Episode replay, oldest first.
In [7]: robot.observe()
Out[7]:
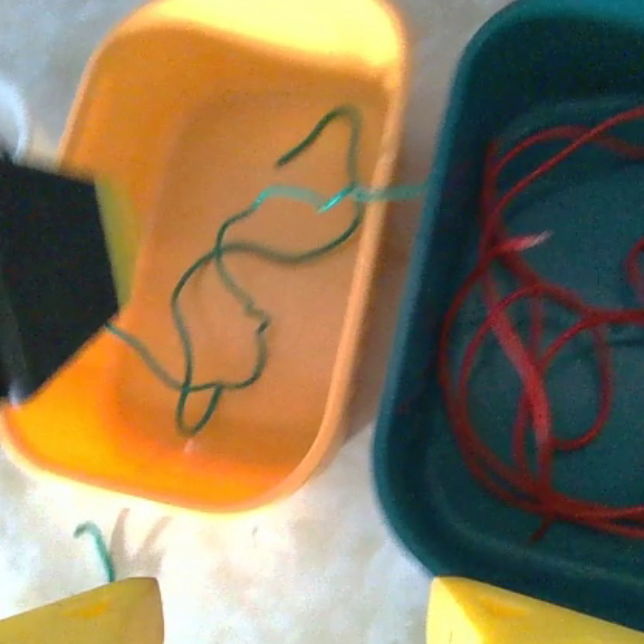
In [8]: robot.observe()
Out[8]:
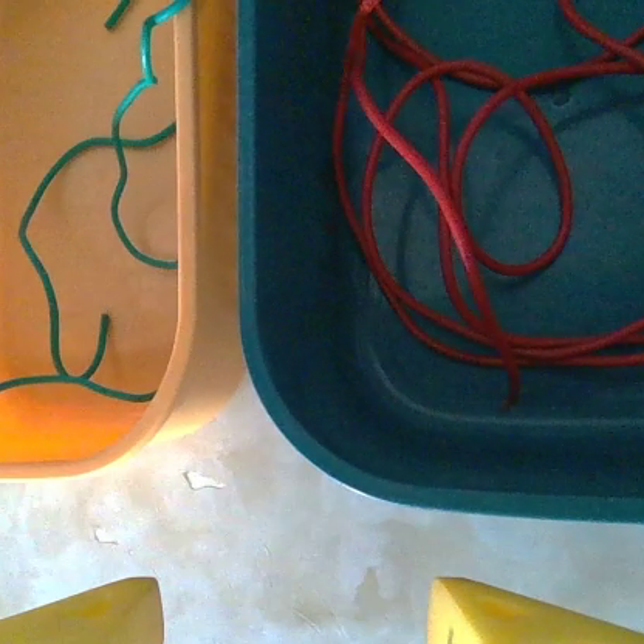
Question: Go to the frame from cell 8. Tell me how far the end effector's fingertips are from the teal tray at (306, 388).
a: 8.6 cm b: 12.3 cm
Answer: a

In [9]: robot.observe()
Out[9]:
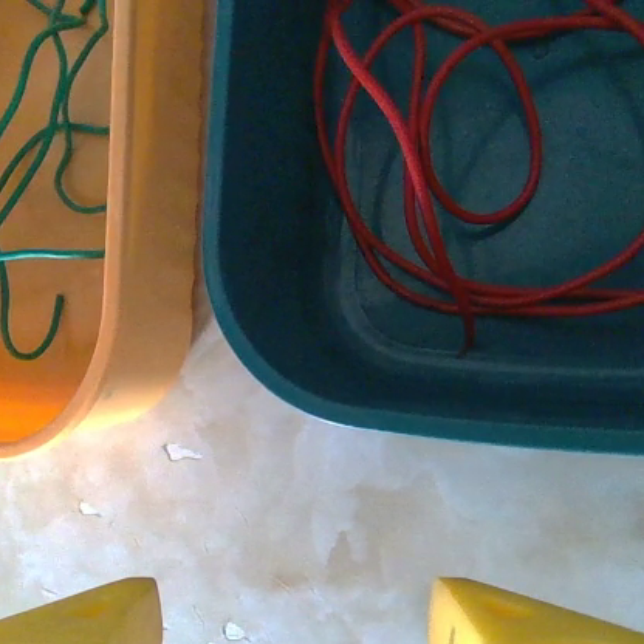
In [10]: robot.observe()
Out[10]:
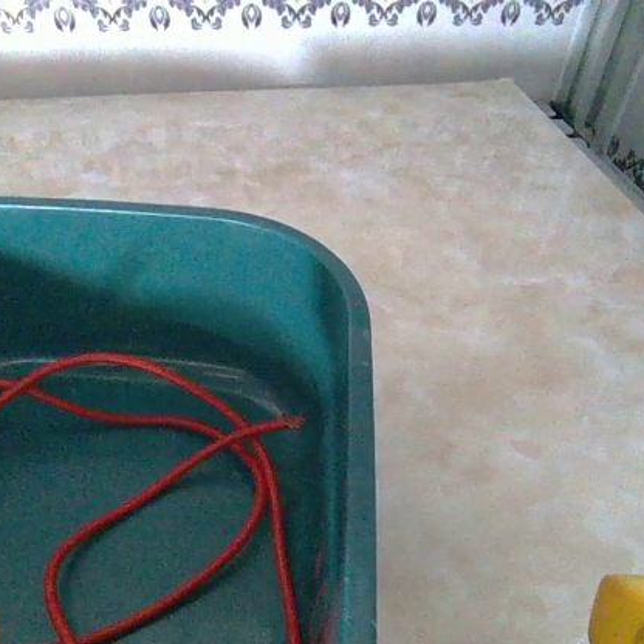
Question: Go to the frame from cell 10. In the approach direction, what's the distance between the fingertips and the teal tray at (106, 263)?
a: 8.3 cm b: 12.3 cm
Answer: b

